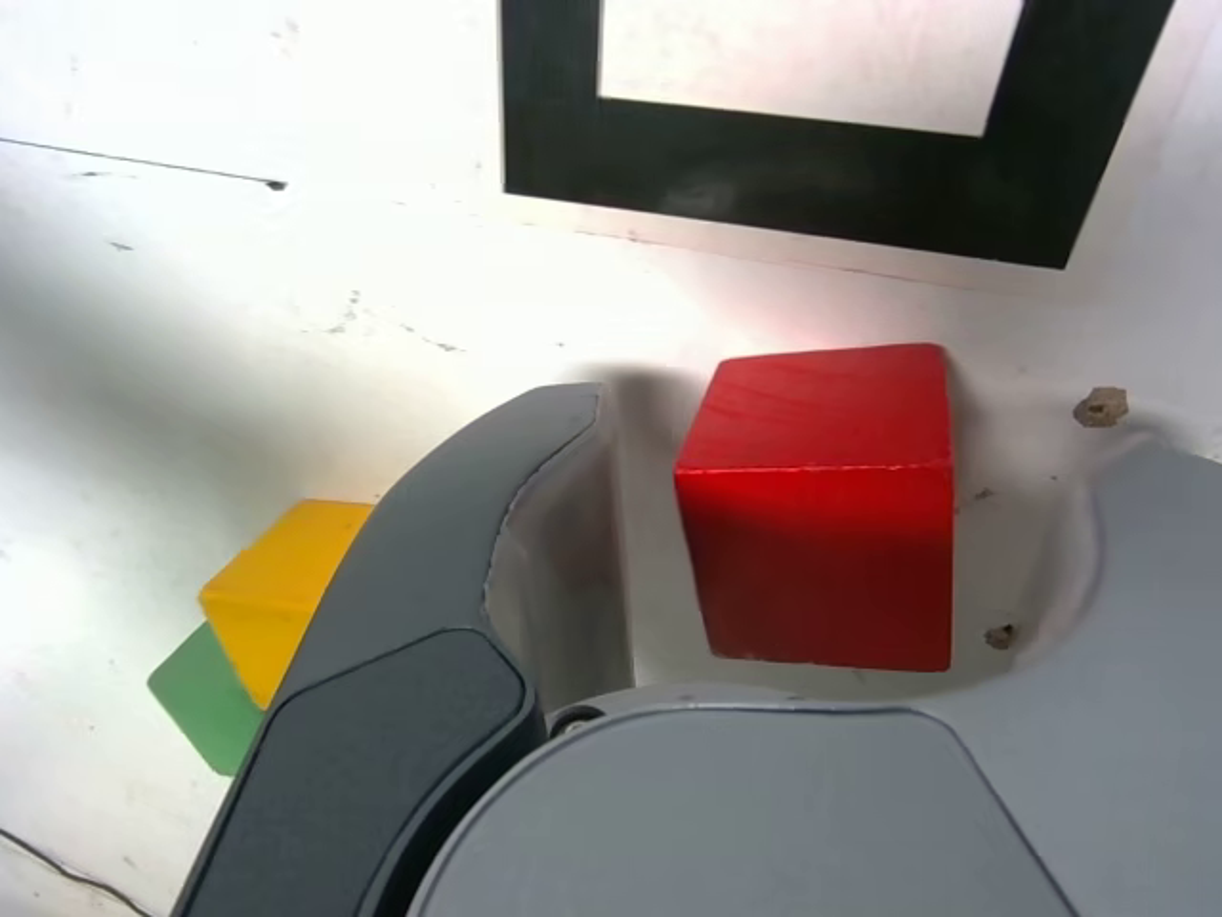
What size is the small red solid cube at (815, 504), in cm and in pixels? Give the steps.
True size ≈ 5.4 cm
Edges: (815, 352), (815, 663)
Size in the image = 663 - 352 = 311 px
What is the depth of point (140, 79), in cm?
15.1
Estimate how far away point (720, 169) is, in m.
0.126
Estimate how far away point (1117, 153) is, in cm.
10.8
